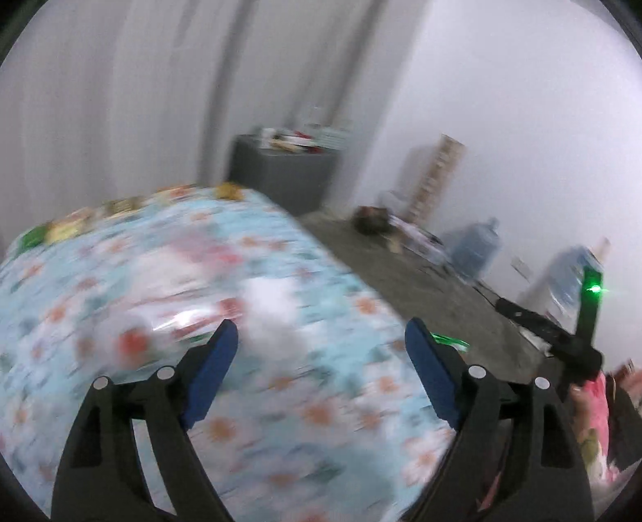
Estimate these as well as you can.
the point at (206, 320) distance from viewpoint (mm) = 204
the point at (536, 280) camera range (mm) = 1315
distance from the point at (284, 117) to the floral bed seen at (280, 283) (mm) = 1307
